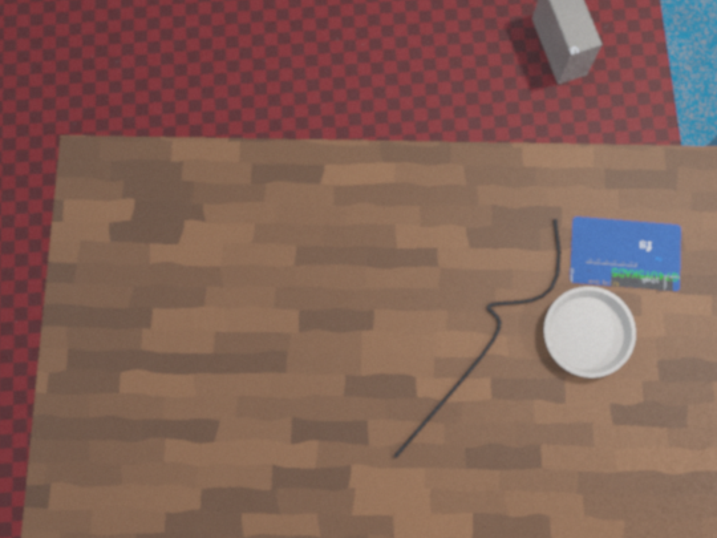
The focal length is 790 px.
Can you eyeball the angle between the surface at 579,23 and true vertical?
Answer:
Roughly 90°.
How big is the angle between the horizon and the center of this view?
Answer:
Roughly 77°.
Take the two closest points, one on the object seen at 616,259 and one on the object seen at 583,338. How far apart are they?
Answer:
Roughly 1 cm.
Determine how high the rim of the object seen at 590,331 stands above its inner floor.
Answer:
Roughly 1 cm.
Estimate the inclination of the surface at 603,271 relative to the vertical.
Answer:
Roughly 90°.
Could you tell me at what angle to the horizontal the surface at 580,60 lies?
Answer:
Roughly 90°.
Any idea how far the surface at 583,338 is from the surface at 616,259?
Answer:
Roughly 7 cm.
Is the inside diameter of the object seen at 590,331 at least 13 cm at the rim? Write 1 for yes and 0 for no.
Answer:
0
